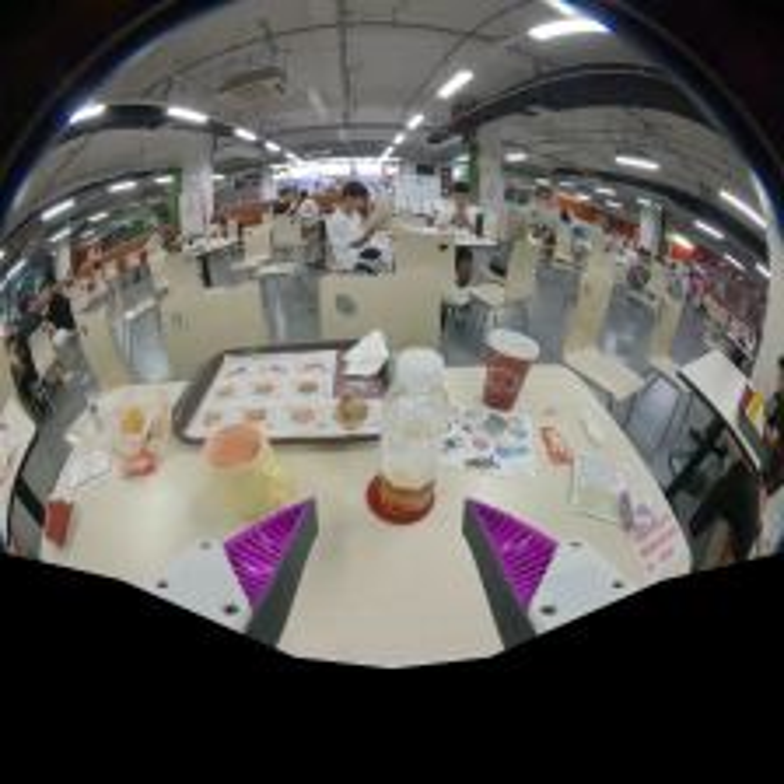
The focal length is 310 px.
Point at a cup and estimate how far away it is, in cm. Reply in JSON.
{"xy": [246, 470], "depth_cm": 30.4}
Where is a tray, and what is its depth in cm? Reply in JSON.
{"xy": [201, 379], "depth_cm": 54.3}
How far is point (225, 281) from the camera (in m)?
3.609
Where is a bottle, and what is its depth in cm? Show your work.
Location: (414, 425)
Edges: (382, 430), (445, 433)
Size in pixels = √((445 − 382)² + (433 − 430)²) = 63 px
True size ≈ 5.9 cm
Depth = focal length × true size ÷ size in pixels = 310 × 5.9 ÷ 63 = 29.0 cm
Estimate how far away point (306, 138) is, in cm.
500.3
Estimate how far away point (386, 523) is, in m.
0.350
